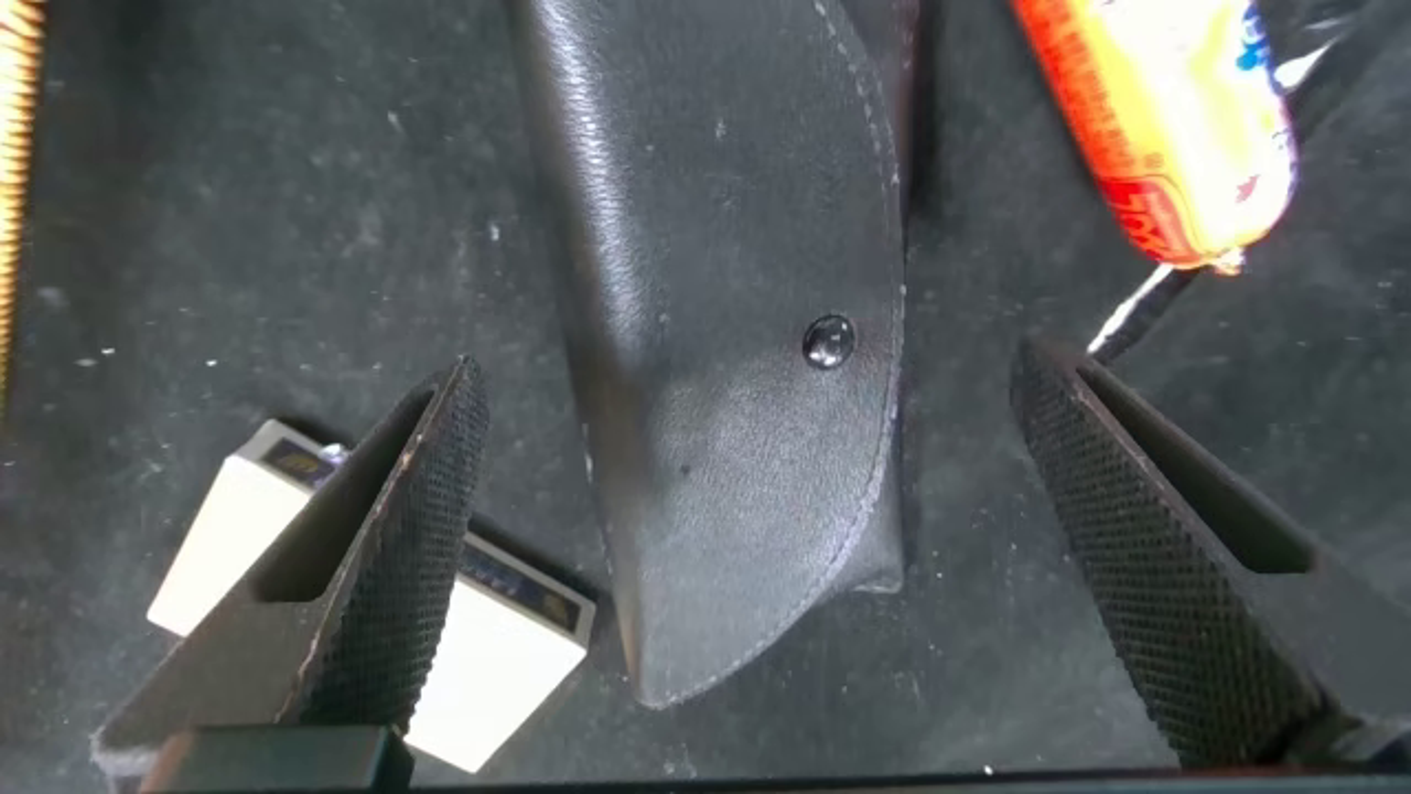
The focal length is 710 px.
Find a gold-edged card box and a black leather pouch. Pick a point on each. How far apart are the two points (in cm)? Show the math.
Gold-edged card box: at (214, 552), depth ≈ 17.2 cm
Black leather pouch: at (717, 331), depth ≈ 11.8 cm
Difference across the image ≈ 13.0 cm
Depth difference = 17.2 − 11.8 = 5.4 cm
Straight-line distance = √(difference across the image² + depth difference²) = √(13.0² + 5.4²) = 14.1 cm
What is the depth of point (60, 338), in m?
0.166
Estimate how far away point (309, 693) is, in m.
0.065
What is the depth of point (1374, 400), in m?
0.153
